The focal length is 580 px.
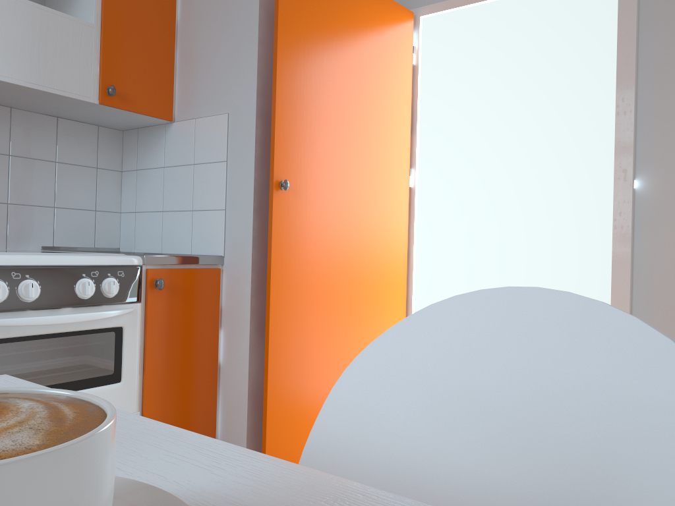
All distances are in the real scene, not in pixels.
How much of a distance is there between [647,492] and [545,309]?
5.5 inches

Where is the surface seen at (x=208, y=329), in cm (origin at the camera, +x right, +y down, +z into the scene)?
(-42, 31, 219)

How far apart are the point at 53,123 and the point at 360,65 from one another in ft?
4.23

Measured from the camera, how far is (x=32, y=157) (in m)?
2.32

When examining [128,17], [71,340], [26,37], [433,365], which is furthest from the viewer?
[128,17]

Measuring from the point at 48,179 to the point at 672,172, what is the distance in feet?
7.92

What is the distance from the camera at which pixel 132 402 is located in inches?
75.7

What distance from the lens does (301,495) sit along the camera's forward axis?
0.29 m

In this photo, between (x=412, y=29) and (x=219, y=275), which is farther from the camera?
(x=412, y=29)

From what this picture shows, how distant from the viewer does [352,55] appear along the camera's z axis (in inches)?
94.8

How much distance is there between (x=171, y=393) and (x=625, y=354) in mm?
1889

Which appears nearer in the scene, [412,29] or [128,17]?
[128,17]

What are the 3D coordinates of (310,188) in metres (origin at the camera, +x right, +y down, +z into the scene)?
(-0.04, -0.22, 2.23)

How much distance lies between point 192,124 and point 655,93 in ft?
5.87

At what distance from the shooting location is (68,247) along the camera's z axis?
8.02 feet

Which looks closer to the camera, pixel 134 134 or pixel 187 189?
pixel 187 189

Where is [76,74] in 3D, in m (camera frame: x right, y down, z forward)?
(-0.87, -0.62, 2.09)

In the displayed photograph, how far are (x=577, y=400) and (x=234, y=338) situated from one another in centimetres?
190

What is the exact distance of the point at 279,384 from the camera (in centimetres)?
212

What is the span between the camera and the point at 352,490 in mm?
298

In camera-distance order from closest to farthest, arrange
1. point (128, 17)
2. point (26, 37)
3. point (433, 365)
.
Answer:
point (433, 365)
point (26, 37)
point (128, 17)

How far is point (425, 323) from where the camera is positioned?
53cm

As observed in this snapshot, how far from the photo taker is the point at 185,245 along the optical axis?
93.5 inches
